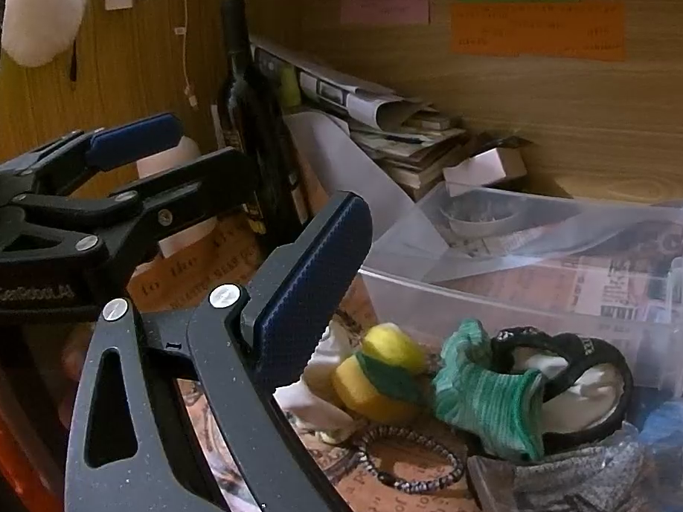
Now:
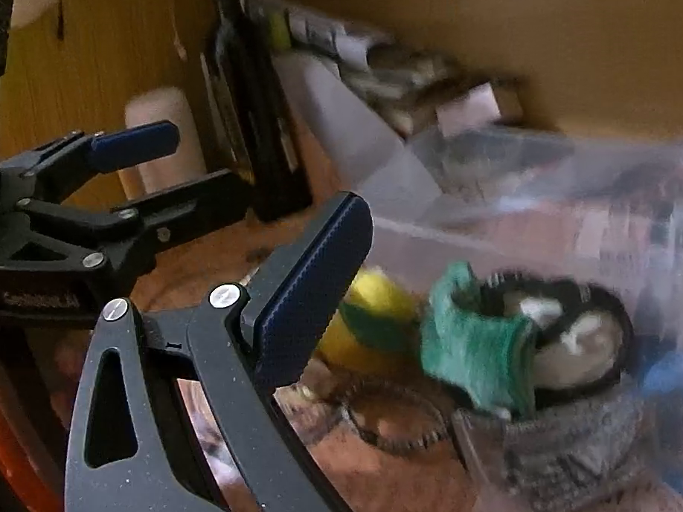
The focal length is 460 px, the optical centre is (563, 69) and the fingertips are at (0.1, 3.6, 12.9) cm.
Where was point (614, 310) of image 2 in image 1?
[615, 362]
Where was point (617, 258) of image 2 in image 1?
[617, 313]
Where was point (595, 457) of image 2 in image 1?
[599, 496]
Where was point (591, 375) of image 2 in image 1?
[594, 422]
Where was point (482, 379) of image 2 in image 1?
[494, 426]
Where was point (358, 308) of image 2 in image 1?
[373, 360]
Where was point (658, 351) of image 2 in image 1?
[656, 399]
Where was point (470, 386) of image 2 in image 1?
[483, 432]
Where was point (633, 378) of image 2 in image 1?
[633, 425]
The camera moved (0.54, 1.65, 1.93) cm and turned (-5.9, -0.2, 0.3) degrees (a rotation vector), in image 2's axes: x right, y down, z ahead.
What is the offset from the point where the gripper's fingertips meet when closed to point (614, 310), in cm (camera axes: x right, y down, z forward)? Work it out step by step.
Match in image 1: (615, 362)
Lens distortion: too large to triangulate
Depth: about 24.5 cm
Right of the camera: about 3.0 cm
Down from the camera: about 14.4 cm
Offset = (right, down, depth) - fingertips = (3.0, 14.4, 24.5) - (0.1, 3.6, 12.9) = (2.9, 10.8, 11.6) cm
If I closed now, would that point be between the fingertips? no
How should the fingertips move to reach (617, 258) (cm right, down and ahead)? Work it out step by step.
Match in image 1: (617, 313)
Lens distortion: too large to triangulate
Depth: about 35.8 cm
Right of the camera: about 4.4 cm
Down from the camera: about 15.8 cm
Offset = (right, down, depth) - fingertips = (4.4, 15.8, 35.8) - (0.1, 3.6, 12.9) = (4.3, 12.2, 22.9) cm
If I closed now, would that point be between the fingertips? no
